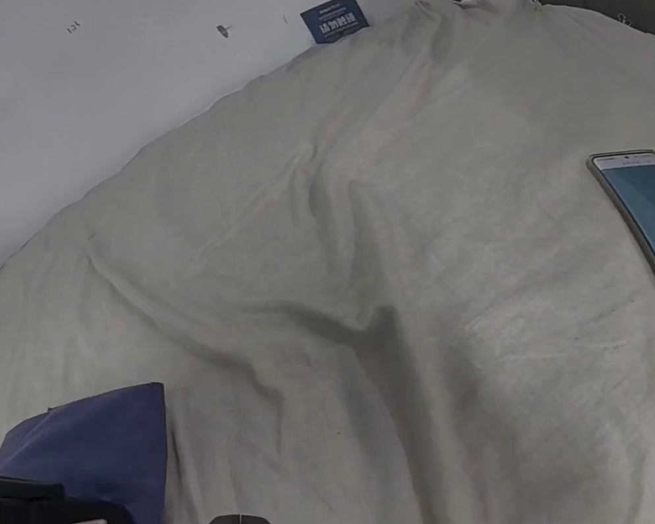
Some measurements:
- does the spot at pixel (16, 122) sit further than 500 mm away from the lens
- Yes
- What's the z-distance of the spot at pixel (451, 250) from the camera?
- 260 mm
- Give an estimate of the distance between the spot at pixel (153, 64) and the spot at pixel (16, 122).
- 490 mm
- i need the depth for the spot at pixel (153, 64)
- 966 mm
